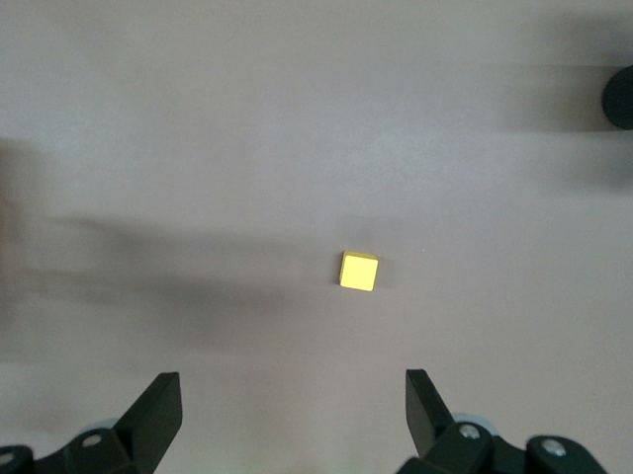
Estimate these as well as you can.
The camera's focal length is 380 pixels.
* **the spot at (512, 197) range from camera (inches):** 24.0
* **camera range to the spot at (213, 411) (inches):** 26.5
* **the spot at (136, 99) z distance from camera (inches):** 23.8
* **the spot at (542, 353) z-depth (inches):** 25.3
